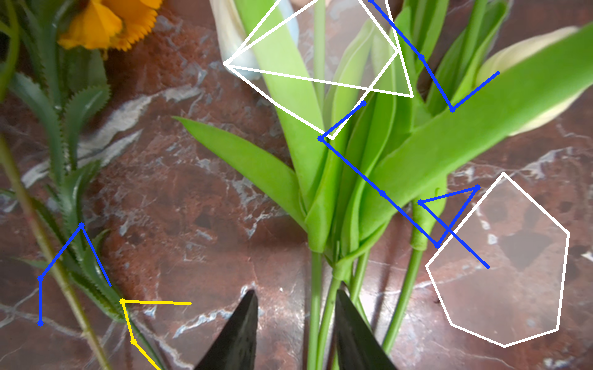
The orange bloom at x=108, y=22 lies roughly 14 cm from the fingertips.
